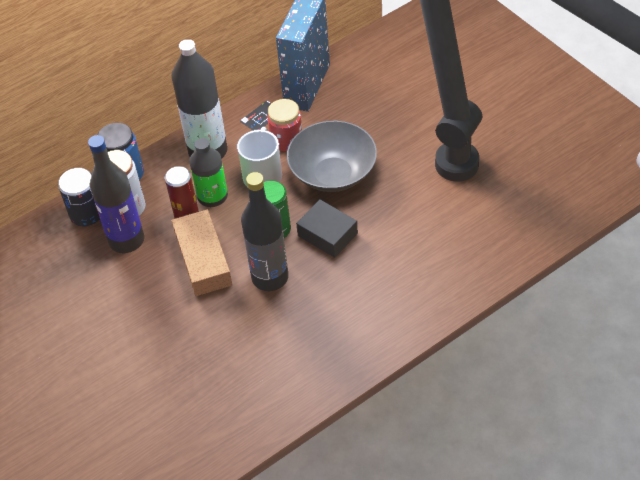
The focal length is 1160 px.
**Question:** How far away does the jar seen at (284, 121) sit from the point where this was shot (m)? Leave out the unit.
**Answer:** 2.48

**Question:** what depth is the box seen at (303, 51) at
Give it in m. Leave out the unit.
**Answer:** 2.48

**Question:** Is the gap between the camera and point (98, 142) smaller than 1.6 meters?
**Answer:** Nope.

